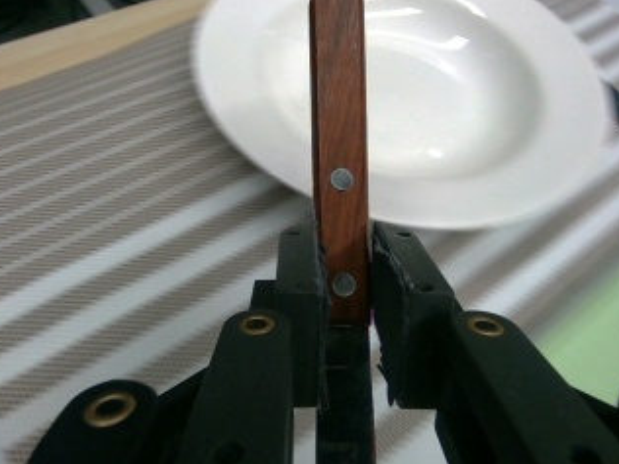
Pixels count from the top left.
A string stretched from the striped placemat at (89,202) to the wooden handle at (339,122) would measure 15 centimeters.
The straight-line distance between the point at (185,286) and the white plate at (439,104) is 17 centimeters.
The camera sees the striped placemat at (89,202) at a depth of 20 centimeters.
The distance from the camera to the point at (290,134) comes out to 19 centimeters.
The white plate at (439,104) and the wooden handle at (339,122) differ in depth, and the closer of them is the wooden handle.
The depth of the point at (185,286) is 18 centimeters.
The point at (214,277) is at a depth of 18 centimeters.
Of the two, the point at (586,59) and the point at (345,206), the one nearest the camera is the point at (345,206).
